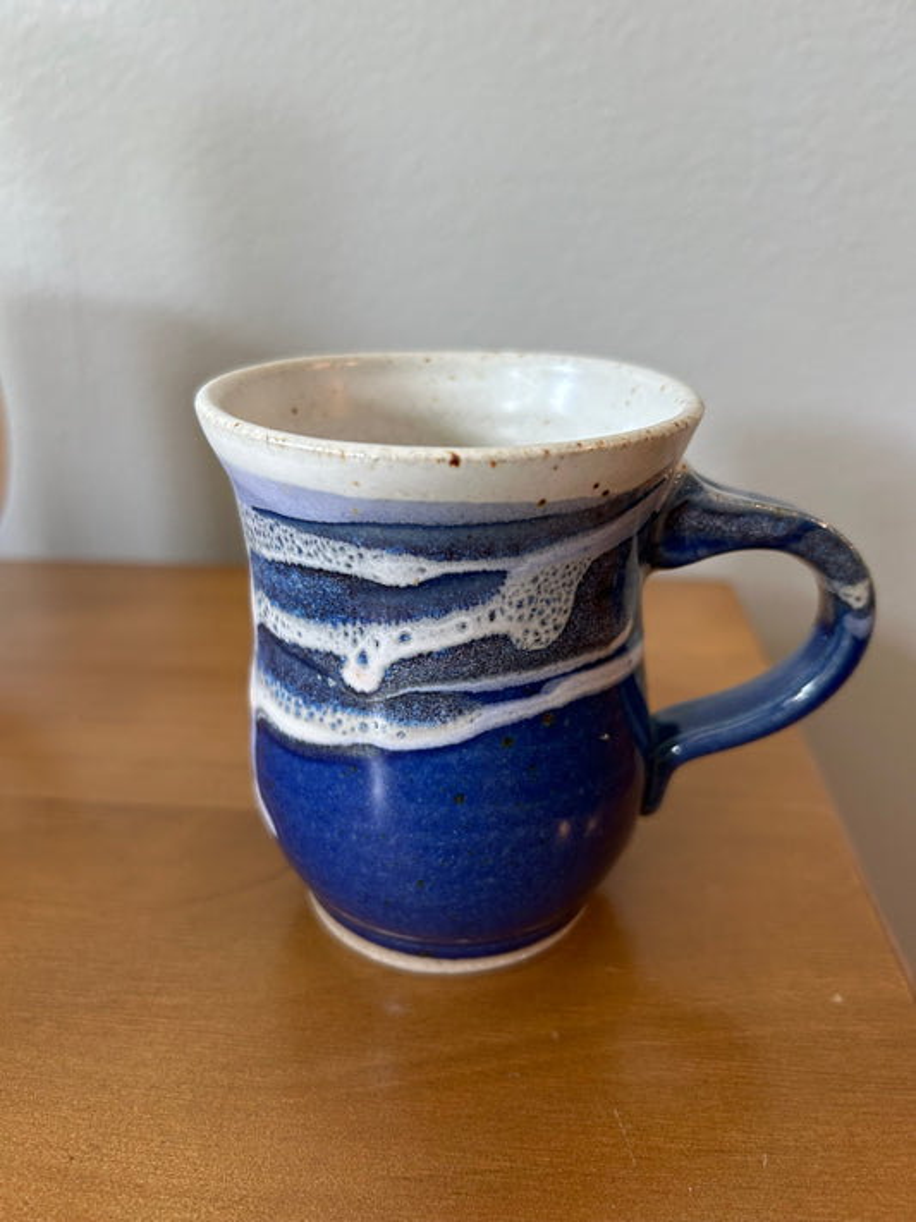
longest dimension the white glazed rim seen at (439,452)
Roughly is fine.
Approximately 0.09 metres.

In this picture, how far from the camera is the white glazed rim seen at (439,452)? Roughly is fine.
Approximately 0.24 metres.

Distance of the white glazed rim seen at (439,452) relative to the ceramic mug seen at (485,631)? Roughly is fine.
Approximately 0.04 metres.

